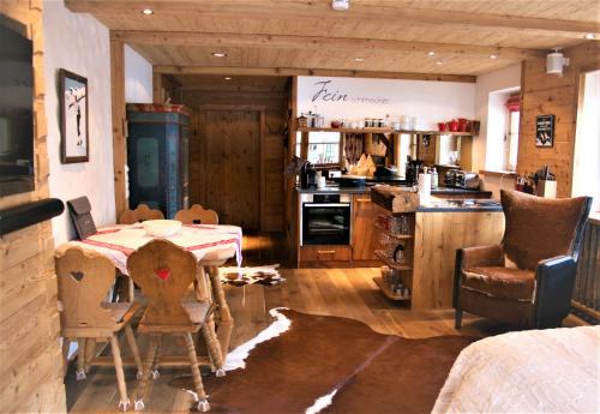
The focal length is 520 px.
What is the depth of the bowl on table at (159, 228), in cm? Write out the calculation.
Endpoints: (142, 227), (182, 227)
Actual size: about 26.9 cm
Apparent size = 182 - 142 = 40 px
Depth = focal length * actual size / apparent size = 520 * 26.9 / 40 = 349.7 cm
